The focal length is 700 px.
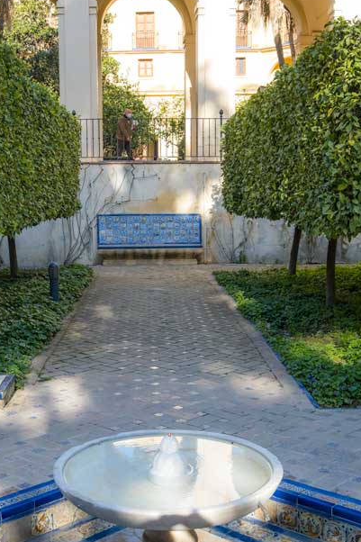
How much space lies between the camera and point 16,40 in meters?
32.5

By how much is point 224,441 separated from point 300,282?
10.4 meters

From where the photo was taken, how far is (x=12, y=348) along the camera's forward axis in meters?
8.79

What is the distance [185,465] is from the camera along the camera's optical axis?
149 inches

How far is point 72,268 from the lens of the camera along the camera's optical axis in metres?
16.5

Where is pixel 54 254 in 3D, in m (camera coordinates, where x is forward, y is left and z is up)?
(18.16, 3.27, 0.43)

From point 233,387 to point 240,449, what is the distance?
328cm

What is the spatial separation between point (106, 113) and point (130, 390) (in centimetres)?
2977

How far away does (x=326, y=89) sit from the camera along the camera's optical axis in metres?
8.42

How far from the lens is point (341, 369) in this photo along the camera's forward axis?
7568 mm

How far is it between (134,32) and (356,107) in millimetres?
39524

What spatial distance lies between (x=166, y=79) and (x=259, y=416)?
1623 inches

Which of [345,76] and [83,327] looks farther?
[83,327]

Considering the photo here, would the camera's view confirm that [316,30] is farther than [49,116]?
Yes

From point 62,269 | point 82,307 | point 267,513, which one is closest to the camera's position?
point 267,513

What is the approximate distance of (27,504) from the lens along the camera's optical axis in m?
4.13

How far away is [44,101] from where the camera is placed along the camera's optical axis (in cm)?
1227

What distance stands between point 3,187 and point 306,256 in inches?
445

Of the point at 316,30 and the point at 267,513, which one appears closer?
the point at 267,513

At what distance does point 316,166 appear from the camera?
348 inches

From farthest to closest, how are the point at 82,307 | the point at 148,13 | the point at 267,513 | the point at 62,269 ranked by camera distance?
1. the point at 148,13
2. the point at 62,269
3. the point at 82,307
4. the point at 267,513

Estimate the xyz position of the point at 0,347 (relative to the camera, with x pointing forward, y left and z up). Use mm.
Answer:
(8743, 2275, -971)

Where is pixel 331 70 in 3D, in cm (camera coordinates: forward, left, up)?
(852, -178, 235)
